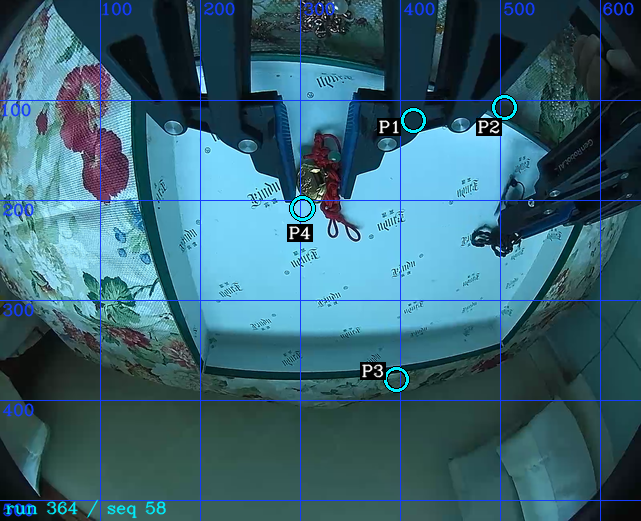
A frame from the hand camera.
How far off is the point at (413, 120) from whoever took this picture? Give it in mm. 63
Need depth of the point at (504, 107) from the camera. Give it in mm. 105
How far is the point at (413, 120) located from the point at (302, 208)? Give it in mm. 86
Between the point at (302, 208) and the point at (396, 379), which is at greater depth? point at (396, 379)
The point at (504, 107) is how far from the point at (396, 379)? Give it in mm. 332
